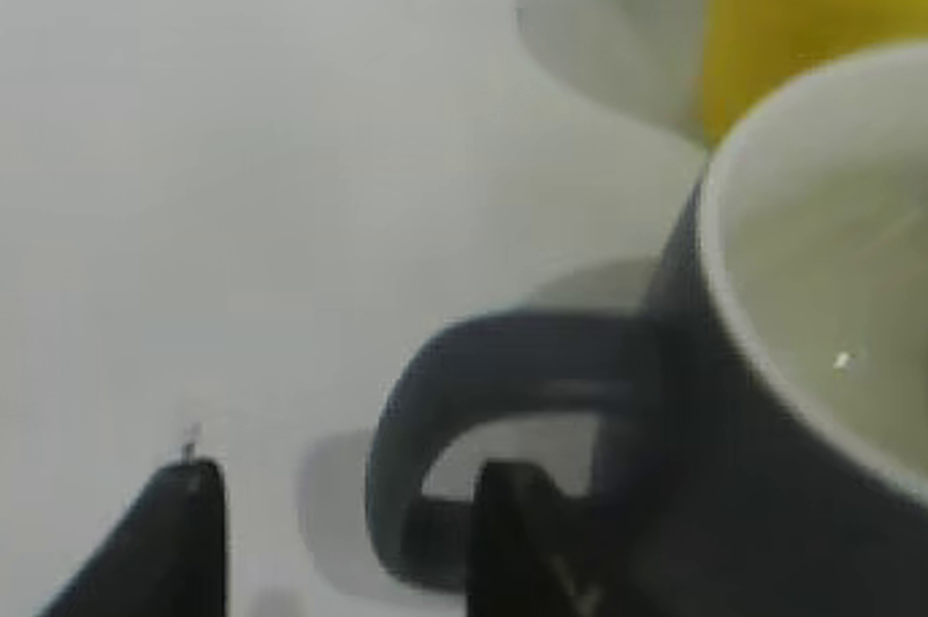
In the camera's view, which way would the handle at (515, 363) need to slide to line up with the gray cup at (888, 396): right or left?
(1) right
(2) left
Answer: 1
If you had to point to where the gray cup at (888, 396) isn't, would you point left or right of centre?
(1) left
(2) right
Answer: 1
